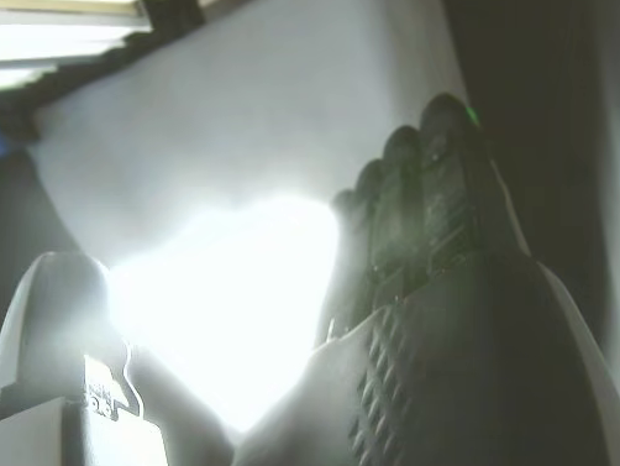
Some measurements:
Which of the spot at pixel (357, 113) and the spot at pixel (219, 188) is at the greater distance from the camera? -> the spot at pixel (219, 188)
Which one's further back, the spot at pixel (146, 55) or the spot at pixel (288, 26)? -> the spot at pixel (146, 55)
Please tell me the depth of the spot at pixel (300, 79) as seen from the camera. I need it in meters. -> 0.407 m
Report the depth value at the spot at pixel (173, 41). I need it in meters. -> 0.431 m
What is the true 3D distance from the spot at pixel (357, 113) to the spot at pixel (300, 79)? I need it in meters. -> 0.063 m
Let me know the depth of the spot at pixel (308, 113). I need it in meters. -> 0.421 m
